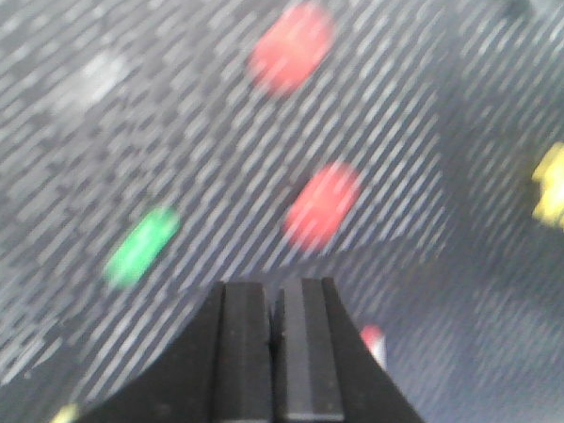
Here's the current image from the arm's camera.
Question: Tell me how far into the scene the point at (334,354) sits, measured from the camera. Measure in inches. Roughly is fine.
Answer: 3 inches

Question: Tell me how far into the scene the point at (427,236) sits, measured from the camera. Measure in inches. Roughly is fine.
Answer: 16 inches

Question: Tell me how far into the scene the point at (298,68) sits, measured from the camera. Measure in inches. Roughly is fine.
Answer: 13 inches

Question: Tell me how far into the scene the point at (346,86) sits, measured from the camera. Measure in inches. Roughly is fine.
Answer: 13 inches

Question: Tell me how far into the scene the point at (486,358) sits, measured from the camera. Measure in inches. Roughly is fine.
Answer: 18 inches

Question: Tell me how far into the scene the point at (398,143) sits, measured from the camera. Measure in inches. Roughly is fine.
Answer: 14 inches

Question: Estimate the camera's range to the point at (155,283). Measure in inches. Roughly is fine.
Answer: 14 inches

